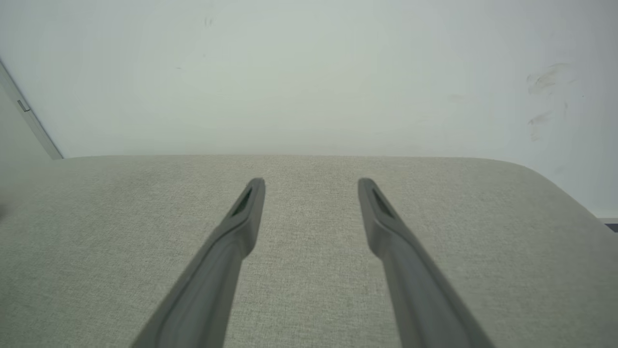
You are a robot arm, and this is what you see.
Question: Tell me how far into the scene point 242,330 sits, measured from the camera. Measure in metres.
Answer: About 0.197 m

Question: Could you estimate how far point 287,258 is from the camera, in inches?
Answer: About 9.9 in

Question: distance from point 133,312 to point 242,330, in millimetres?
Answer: About 106 mm

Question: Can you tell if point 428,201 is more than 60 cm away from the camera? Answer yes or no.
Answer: No

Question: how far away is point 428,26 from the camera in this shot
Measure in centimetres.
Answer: About 46.1 cm

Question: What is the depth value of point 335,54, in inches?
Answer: About 19.9 in

